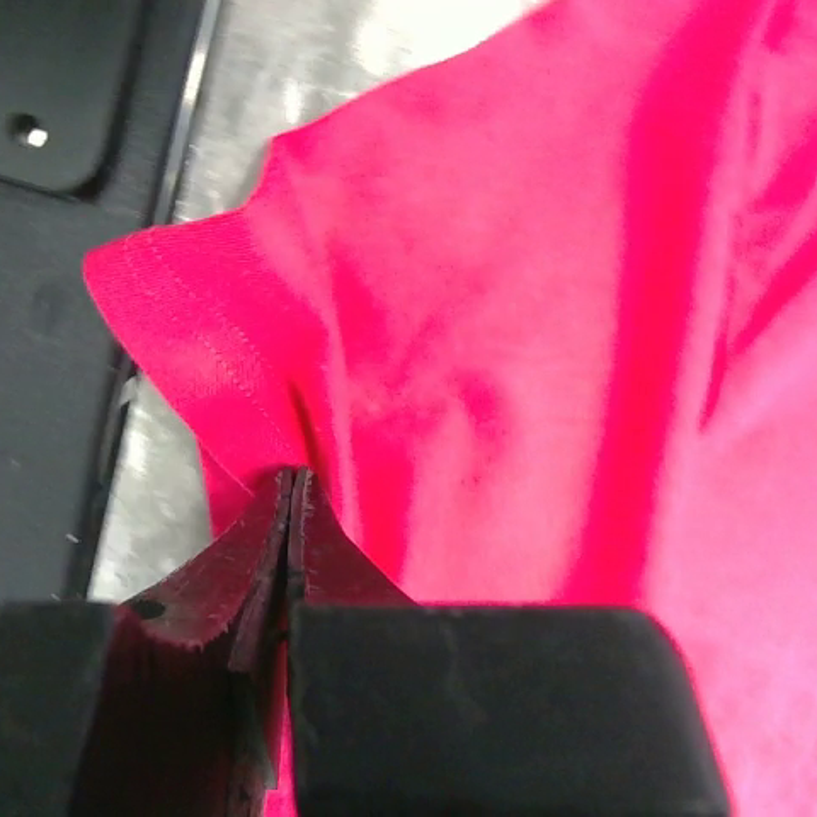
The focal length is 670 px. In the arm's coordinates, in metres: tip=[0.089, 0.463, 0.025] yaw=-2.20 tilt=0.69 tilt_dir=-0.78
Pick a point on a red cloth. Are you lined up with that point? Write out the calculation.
Red cloth: at (530, 293)
Where the gripper would land if lowered straight down: (291, 478)
Gap right in the image ≈ 0.055 m
Gap up in the image ≈ 0.043 m
Image right, in the arm's axes = (cos(yaw), sin(yaw)) = (cos(-2.20), sin(-2.20)) = (-0.589, -0.808)
Image up, in the arm's axes = (-sin(yaw), cos(yaw)) = (0.808, -0.589)
Move = gap right * image right + gap up * image up = 0.055 * (-0.589, -0.808) + 0.043 * (0.808, -0.589) = (0.002, -0.070) m
Target = tip + move = (0.089, 0.463) + (0.002, -0.070) = (0.091, 0.393) m
Distance to move = sqrt(0.002^2 + (-0.070)^2) = 0.070 m
Lined up (within 0.02 m)? 0.070 >= 0.02, so no
